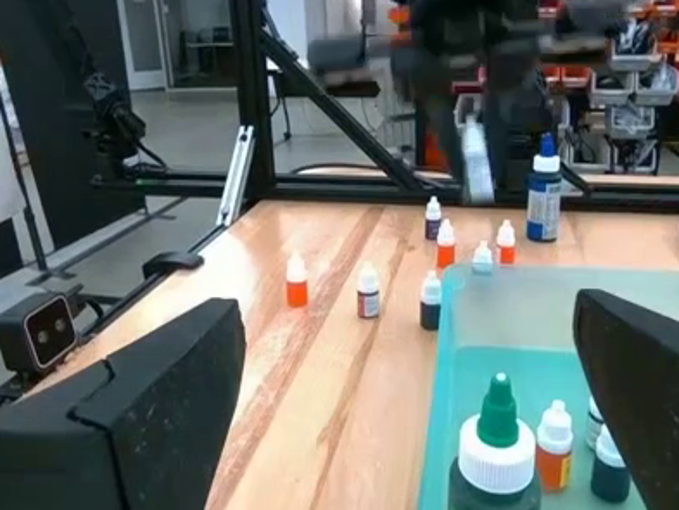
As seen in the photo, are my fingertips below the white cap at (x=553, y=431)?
no
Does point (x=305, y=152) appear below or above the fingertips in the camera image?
above
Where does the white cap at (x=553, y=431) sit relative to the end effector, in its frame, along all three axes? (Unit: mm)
92 to the right, 151 down and 137 forward
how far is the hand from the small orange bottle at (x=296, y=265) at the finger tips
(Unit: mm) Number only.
397
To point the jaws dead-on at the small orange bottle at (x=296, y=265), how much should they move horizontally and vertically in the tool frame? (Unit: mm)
64 to the left and 162 down
